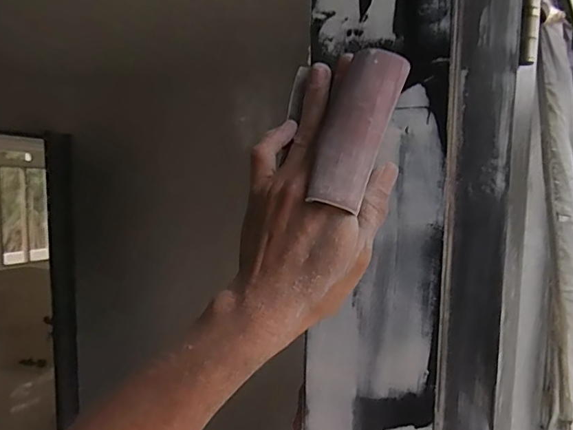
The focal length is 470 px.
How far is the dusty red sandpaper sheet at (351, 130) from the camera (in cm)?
28.4
